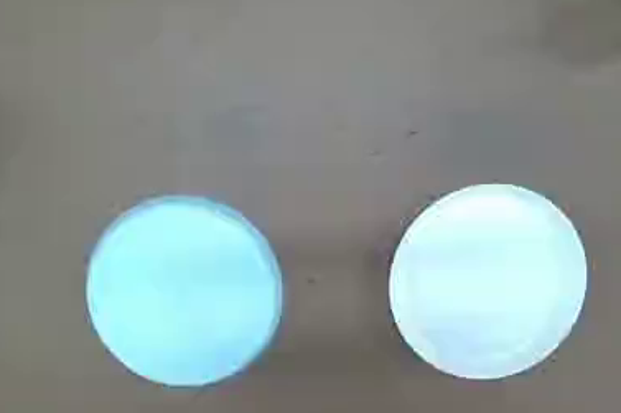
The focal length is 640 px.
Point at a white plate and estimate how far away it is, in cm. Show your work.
Pixel: (491, 267)
Endpoints: (389, 282), (585, 282)
Span in pixels = 585 − 389 = 196 px
Real span ≈ 18.0 cm
Depth = focal length × real span ÷ span in pixels = 640 × 18.0 ÷ 196 = 58.8 cm
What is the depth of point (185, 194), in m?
0.578
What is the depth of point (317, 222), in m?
0.587
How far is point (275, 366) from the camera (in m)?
0.618
